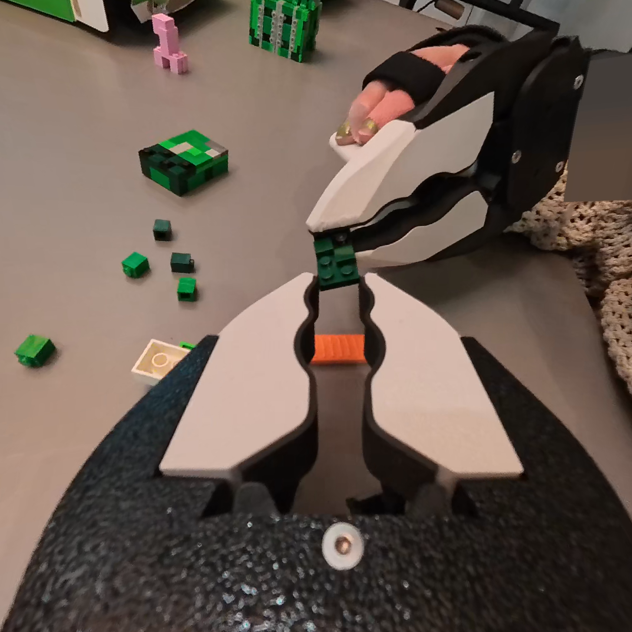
What's the distance from my viewpoint to the cream brick at <157, 359>?
(A) 2.6 inches (B) 4.0 inches (C) 6.1 inches (D) 9.2 inches

(C) 6.1 inches

Give me the depth of point <527, 0>.
(A) 108.1 inches (B) 178.2 inches (C) 293.7 inches (D) 65.6 inches

(A) 108.1 inches

Compare the depth of point <401, 104> and point <420, 411>. Which is farther?
(A) point <401, 104> (B) point <420, 411>

(A) point <401, 104>

point <435, 411> further from lens than point <439, 3>
(A) No (B) Yes

(A) No

does the camera sit more than 3 inches from point <374, 501>
(A) No (B) Yes

(B) Yes

